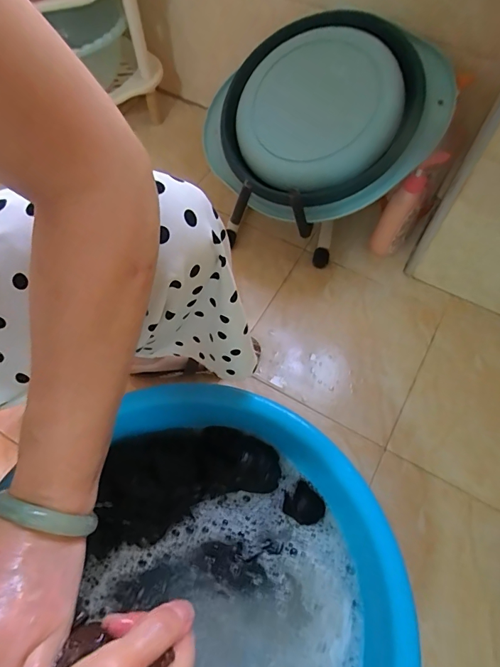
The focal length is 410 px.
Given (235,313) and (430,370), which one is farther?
(430,370)

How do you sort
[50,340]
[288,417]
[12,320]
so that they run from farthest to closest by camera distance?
[288,417] → [12,320] → [50,340]

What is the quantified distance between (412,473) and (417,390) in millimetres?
146

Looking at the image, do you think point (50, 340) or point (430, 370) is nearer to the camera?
point (50, 340)

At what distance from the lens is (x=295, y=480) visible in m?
0.55

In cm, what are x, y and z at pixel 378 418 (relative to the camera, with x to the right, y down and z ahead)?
(21.7, 14.3, 68.2)

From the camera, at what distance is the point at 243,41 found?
0.86m

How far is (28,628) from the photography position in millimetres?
218

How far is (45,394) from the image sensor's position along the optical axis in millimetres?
241

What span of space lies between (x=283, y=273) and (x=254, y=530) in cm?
50.0

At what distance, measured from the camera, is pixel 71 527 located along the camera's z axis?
260mm

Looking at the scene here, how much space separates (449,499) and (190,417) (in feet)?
1.37

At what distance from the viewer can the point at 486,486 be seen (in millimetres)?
636

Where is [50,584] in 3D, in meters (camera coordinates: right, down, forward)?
(-0.117, 0.147, 0.237)

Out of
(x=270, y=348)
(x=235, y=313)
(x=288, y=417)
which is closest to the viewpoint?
(x=235, y=313)

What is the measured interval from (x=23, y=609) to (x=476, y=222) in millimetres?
728

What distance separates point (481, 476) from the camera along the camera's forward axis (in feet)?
2.11

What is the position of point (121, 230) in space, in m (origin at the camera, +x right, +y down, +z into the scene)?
(-0.069, -0.055, 0.217)

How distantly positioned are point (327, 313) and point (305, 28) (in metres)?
0.50

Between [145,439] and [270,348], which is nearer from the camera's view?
[145,439]

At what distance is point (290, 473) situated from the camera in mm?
556

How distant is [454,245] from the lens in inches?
26.53

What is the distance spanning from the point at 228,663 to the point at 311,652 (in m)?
0.10
